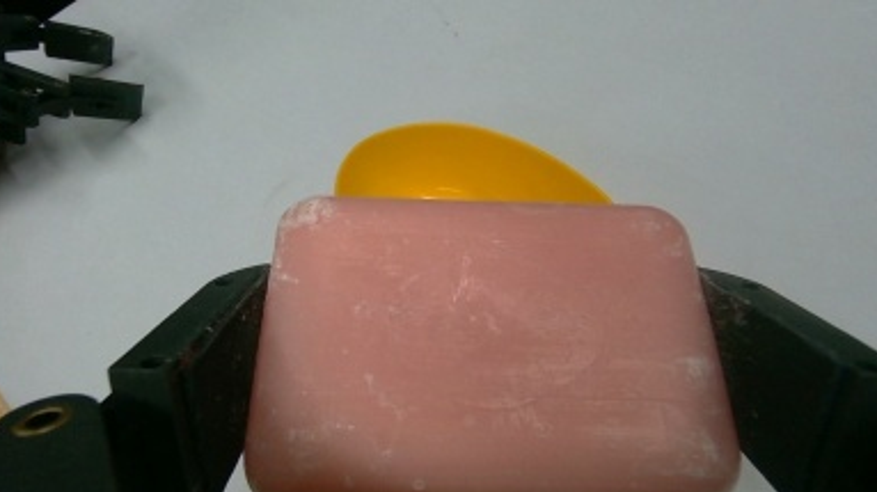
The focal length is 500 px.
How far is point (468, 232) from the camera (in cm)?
8.6
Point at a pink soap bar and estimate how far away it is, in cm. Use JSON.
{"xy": [488, 374], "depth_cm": 7.6}
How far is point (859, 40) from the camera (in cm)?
25.8
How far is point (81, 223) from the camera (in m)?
0.292
